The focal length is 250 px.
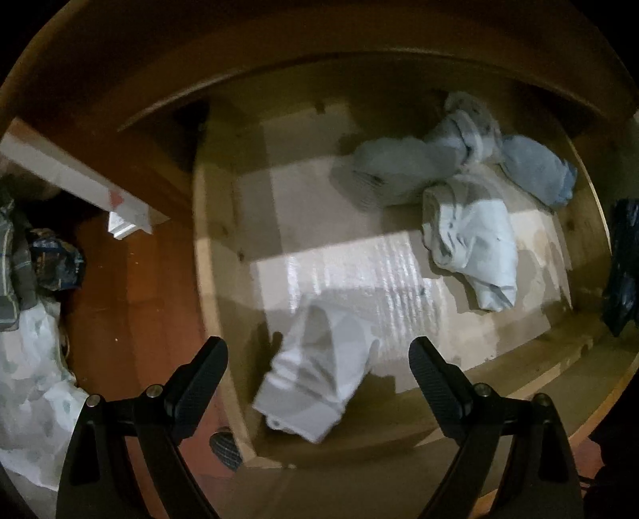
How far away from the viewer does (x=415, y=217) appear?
19.6cm

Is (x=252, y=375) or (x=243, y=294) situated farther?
(x=243, y=294)

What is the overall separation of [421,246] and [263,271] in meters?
0.132

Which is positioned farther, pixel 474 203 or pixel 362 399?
pixel 362 399

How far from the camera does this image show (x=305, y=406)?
0.418ft

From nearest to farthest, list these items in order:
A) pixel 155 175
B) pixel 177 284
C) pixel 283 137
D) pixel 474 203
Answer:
pixel 155 175 < pixel 474 203 < pixel 283 137 < pixel 177 284

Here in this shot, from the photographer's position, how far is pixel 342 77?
0.591 feet

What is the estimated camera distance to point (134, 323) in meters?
0.485

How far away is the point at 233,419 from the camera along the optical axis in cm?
11.7

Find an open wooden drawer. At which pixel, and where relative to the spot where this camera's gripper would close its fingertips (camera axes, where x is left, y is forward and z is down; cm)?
[215, 255], offset (6.3, 1.2, -4.5)

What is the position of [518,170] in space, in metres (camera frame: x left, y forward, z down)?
(-0.202, 0.172, -0.102)

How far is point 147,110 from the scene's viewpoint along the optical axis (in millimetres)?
76

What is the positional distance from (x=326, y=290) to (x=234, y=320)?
7.5cm

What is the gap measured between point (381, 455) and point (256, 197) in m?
0.216

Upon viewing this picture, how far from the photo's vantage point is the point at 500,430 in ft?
0.151

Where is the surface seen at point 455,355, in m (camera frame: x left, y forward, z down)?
(-0.116, 0.177, 0.071)

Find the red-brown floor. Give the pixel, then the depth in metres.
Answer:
[132,300], 0.496 metres

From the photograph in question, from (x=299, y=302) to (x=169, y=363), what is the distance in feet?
1.518

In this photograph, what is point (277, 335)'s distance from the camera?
18.9 centimetres

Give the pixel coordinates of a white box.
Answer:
(80, 179)
